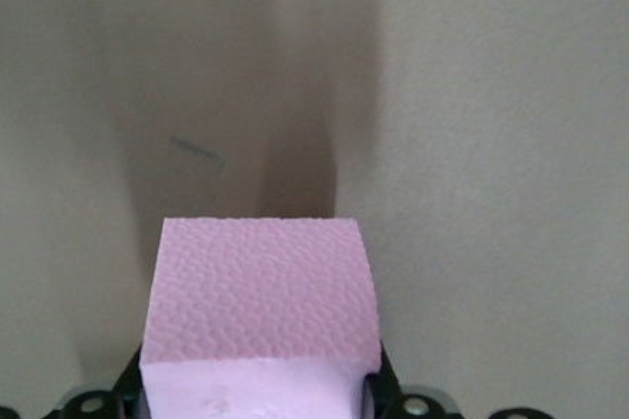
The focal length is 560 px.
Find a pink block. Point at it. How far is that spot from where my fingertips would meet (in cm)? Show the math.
Where the fingertips would meet: at (264, 378), depth ≈ 16.4 cm
Pink block: at (260, 349), depth ≈ 12.5 cm
Forward = object depth − fingertip depth = 12.5 − 16.4 = -3.9 cm
Right of the fingertips ≈ 0.2 cm
Down from the fingertips ≈ -2.1 cm
Distance = √(forward² + right² + down²) = √((-3.9)² + 0.2² + (-2.1)²) = 4.4 cm
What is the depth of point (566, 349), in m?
0.22
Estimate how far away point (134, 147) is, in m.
0.19
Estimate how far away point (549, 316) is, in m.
0.21
